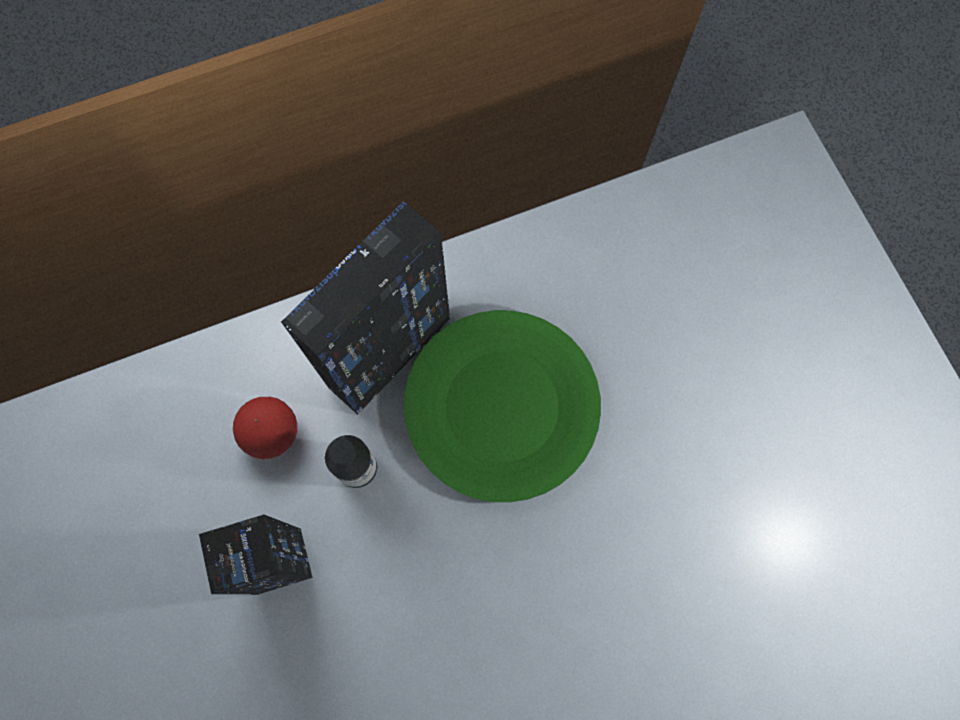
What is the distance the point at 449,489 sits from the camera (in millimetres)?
1107

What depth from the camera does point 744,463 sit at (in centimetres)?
111.7

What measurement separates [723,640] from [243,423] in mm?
677

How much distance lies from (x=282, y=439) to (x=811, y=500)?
0.708 meters

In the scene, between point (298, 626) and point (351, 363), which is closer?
point (351, 363)

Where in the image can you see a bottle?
(351, 461)

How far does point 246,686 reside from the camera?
103.8 cm

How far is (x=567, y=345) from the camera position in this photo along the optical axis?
1144 millimetres

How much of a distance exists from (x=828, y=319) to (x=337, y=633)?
0.804 meters

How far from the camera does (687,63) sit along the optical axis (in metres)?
2.295

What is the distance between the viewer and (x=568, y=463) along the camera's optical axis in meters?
1.099

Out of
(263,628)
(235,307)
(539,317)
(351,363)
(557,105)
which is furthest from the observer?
(235,307)

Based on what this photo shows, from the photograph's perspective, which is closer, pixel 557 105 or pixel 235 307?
pixel 557 105

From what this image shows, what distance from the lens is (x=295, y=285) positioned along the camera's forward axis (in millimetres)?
1870

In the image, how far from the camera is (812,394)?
1144 millimetres

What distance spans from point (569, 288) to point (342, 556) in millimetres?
489

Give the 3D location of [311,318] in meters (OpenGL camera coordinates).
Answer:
(-0.178, 0.044, -0.868)

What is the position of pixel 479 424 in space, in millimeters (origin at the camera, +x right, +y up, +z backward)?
(-1, -89, -1127)
